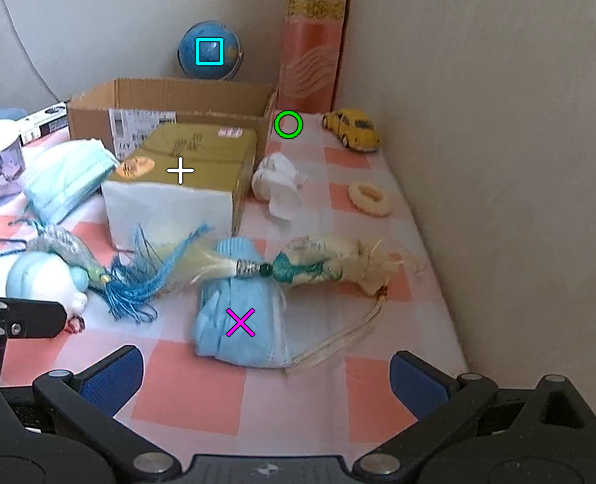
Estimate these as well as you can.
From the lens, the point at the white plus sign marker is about 261 millimetres away.
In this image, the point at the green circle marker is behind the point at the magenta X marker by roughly 351 millimetres.
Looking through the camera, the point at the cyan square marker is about 1068 millimetres away.
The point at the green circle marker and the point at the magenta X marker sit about 412 millimetres from each other.
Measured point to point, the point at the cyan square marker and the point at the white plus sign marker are 990 millimetres apart.
